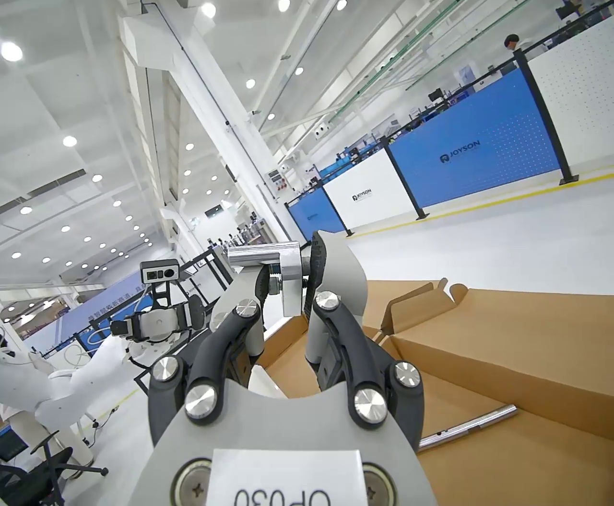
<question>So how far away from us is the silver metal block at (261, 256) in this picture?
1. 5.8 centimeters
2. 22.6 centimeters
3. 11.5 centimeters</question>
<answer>3</answer>
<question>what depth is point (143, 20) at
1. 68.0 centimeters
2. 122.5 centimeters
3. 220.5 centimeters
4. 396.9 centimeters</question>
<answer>3</answer>
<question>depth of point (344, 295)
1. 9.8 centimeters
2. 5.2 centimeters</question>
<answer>1</answer>
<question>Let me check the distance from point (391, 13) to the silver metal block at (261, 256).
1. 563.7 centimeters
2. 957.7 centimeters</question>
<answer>1</answer>
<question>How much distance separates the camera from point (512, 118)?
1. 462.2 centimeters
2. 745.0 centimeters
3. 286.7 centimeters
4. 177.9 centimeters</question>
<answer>4</answer>
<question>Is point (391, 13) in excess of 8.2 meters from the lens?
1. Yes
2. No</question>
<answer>2</answer>
